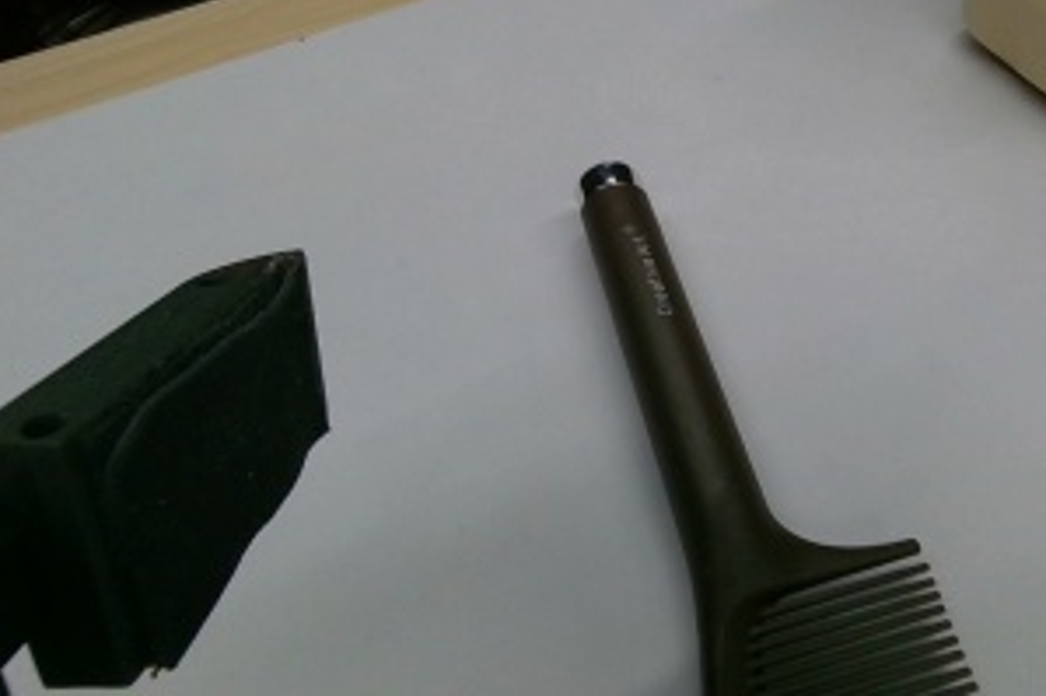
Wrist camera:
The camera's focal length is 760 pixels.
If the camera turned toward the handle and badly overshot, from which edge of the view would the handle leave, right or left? left
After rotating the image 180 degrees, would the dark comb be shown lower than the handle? no
